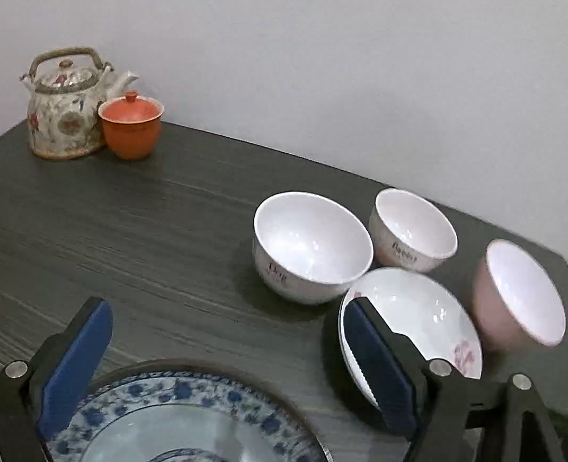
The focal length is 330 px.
camera range to the surface at 303,253 ... 34 centimetres
the surface at 19,296 vs the surface at 60,76 farther ... the surface at 60,76
the surface at 74,291 or the orange lidded cup in front ... the surface at 74,291
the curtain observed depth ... can't see any curtain
blue-patterned plate position in the image ... 188,456
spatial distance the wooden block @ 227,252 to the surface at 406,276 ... can't see any wooden block
